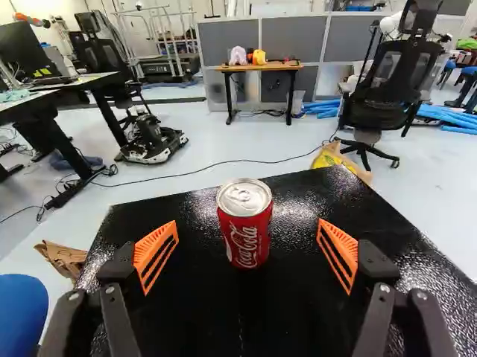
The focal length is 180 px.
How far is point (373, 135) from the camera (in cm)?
162.9
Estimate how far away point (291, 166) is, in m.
1.767
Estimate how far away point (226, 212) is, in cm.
15.9
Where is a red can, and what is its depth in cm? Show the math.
Position in the image: (244, 200)
Edge pixels: (219, 223), (268, 223)
Size in pixels = 268 - 219 = 49 px
Physical size ≈ 4.8 cm
Distance = focal length · physical size / size in pixels = 180 · 4.8 / 49 = 17.6 cm
